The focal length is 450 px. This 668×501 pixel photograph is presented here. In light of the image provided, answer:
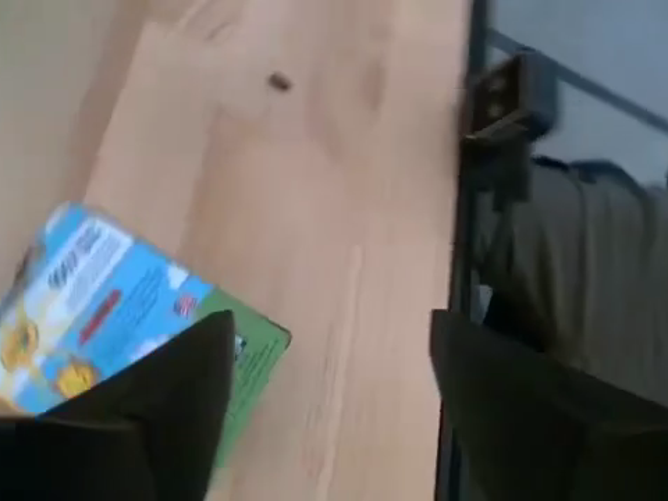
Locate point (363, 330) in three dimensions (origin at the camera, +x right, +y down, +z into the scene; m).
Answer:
(0.015, 0.041, 0.235)

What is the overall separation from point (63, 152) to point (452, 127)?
22.5 centimetres

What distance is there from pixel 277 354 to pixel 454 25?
0.261 m

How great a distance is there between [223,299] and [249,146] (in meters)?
0.090

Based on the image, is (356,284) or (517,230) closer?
(356,284)

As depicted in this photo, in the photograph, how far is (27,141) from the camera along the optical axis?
18.9cm

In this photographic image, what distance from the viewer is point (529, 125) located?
0.253 m

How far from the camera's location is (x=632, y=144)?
182.1 centimetres

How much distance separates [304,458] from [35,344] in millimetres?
125

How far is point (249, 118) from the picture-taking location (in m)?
0.237

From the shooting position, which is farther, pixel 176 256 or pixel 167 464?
pixel 176 256

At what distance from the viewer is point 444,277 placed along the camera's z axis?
26.4 cm

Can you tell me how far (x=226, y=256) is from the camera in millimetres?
214

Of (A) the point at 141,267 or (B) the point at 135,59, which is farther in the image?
(B) the point at 135,59

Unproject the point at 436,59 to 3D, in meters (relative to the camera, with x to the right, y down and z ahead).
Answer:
(0.067, -0.126, 0.304)

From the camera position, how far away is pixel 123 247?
6.71 inches

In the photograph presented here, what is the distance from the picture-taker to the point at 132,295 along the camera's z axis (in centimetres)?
16.8

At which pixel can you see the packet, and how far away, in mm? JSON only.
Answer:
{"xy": [103, 313], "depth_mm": 162}
